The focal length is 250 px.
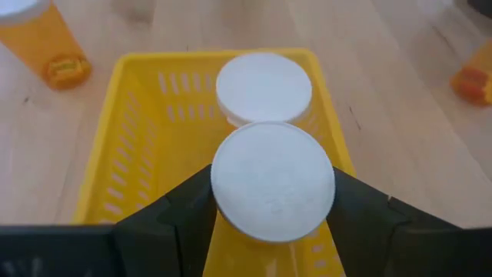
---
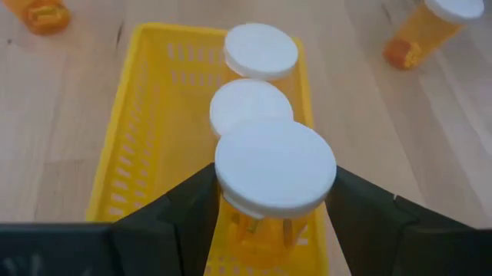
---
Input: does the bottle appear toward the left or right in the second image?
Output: Right.
